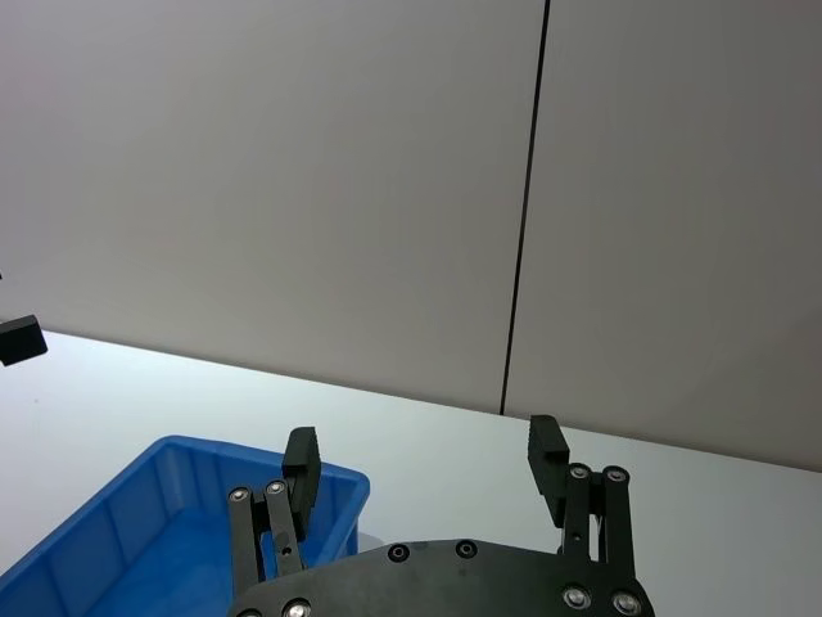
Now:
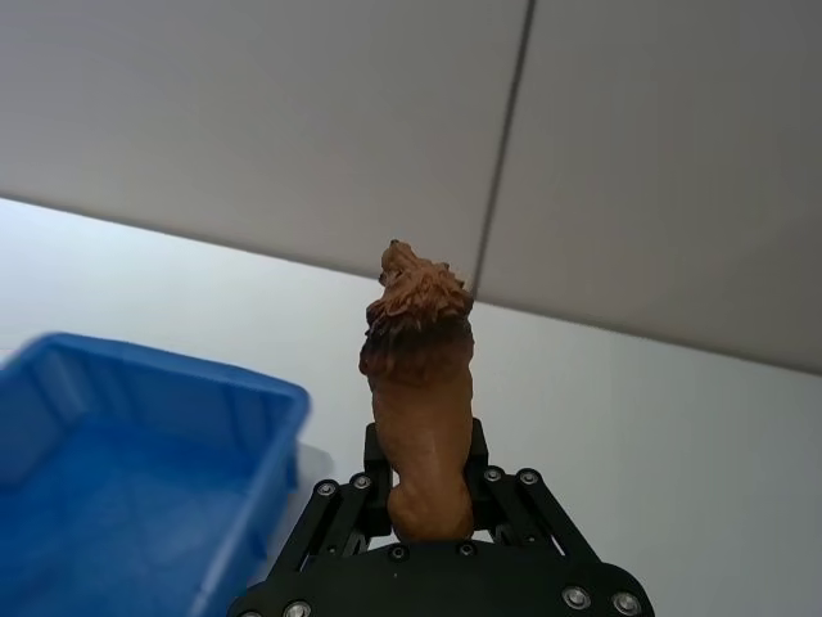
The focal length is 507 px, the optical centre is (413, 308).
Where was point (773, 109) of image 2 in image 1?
[724, 246]
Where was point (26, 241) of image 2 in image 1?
[131, 375]
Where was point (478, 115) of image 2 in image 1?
[493, 262]
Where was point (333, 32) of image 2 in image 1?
[380, 209]
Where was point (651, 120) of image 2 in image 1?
[630, 259]
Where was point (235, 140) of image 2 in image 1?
[302, 290]
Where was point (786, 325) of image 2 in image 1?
[785, 425]
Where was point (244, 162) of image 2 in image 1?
[308, 307]
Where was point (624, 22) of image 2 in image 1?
[597, 192]
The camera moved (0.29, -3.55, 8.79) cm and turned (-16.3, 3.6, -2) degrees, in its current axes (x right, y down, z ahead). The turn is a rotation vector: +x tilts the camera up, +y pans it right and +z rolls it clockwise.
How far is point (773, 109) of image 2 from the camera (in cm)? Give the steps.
Same point in image 1: (724, 246)
Lens distortion: small
With the camera's turn undone = (724, 246) rotated by (16.3, -3.6, 2) degrees = (707, 107)
Disparity in x = 707 − 773 = -66 px
Pixels from centre = 707 − 413 = 294 px
Depth = (focal length × move right − pixels from centre × move ahead) / disparity = (507 × 0.29 − 294 × 8.79) / (-66) = (147.03 − 2584.26) / (-66) = -2437.23 / (-66) = 36.9 cm
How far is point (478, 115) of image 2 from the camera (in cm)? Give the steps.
Same point in image 1: (493, 262)
Lens distortion: small
With the camera's turn undone = (493, 262) rotated by (16.3, -3.6, 2) degrees = (469, 112)
Disparity in x = 469 − 478 = -9 px, too small to triangulate
Estimated depth ≈ 41.4 cm
